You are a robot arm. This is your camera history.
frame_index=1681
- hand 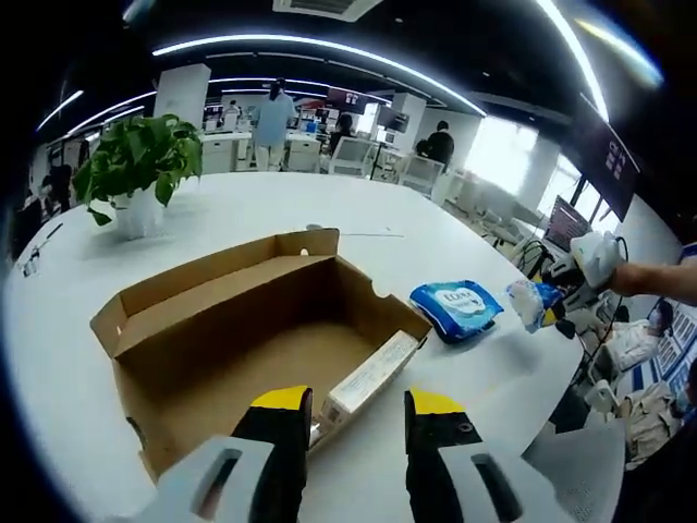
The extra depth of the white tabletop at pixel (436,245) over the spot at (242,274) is 32 cm.
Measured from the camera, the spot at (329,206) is 67 cm away.
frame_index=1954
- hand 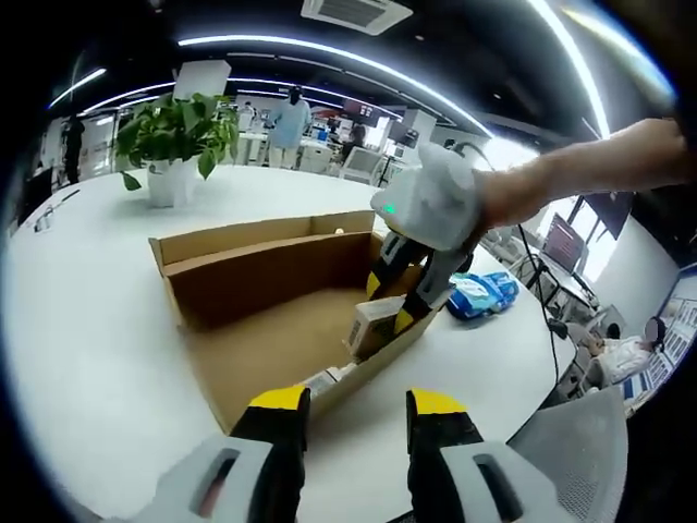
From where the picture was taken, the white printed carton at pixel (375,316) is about 23 cm away.
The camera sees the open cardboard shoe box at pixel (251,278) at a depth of 23 cm.
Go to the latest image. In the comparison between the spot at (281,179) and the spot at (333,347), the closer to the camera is the spot at (333,347).
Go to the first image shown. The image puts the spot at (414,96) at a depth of 402 cm.
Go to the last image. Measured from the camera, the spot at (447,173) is 13 cm away.
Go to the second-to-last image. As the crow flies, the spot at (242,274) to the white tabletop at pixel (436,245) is 52 cm.
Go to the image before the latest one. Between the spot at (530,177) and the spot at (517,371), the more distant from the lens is the spot at (530,177).
